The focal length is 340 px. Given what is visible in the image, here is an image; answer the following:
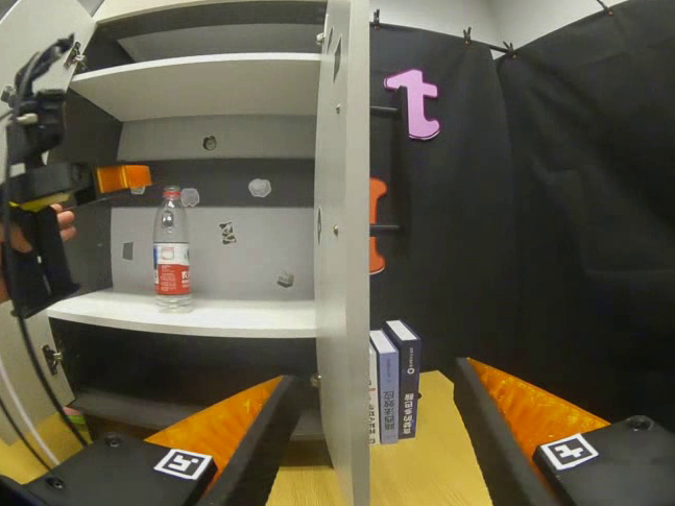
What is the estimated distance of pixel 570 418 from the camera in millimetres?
80

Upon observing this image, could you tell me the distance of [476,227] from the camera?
3.236 feet

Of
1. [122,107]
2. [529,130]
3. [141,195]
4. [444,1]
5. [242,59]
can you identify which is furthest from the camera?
[444,1]

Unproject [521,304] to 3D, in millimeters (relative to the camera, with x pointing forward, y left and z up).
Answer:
(1007, -625, -210)

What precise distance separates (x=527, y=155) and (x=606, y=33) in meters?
0.607

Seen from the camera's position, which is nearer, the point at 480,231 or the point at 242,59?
the point at 242,59

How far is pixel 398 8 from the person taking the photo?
4.058 ft

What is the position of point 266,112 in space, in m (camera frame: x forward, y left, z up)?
(0.717, 0.176, 0.377)

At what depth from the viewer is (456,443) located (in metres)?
0.617

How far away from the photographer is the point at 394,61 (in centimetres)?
94.2

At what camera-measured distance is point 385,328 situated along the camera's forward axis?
809 millimetres

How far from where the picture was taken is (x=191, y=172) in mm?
715

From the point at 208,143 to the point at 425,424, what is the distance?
3.109ft

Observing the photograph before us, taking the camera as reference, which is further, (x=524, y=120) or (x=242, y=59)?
(x=524, y=120)

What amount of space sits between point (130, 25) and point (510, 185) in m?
1.199

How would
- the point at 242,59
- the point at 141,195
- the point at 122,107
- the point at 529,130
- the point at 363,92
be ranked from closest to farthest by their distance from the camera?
1. the point at 363,92
2. the point at 242,59
3. the point at 122,107
4. the point at 141,195
5. the point at 529,130

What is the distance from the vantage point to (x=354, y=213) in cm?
19.9

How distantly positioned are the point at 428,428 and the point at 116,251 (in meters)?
0.905

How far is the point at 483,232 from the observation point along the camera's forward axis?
0.988m

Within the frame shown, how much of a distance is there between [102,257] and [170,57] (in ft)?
1.864

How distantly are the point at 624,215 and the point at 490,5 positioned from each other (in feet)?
5.590

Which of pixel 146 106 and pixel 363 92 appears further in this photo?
pixel 146 106

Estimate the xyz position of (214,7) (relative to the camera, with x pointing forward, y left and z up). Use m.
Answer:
(0.435, 0.252, 0.519)
